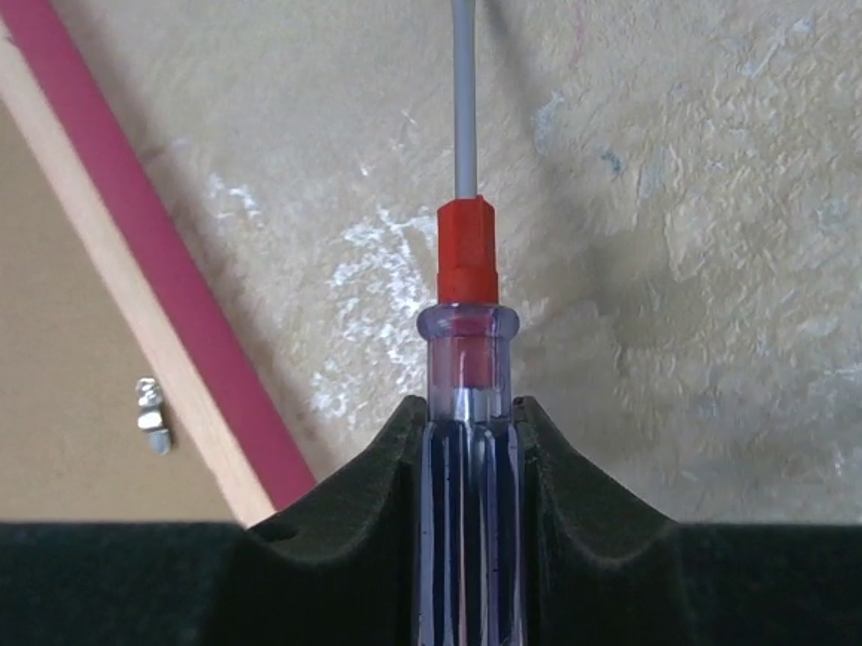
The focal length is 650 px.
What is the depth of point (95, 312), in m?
0.201
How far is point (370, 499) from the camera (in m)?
0.087
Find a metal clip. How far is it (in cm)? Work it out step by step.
Location: (149, 392)
Opposite edges: (144, 377), (158, 453)
Size in pixels = √((158 − 144)² + (453 − 377)²) = 77 px
True size ≈ 2.4 cm
Depth = focal length × true size ÷ size in pixels = 650 × 2.4 ÷ 77 = 20.3 cm
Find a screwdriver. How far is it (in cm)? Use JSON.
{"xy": [468, 633], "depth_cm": 10.9}
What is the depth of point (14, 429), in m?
0.229
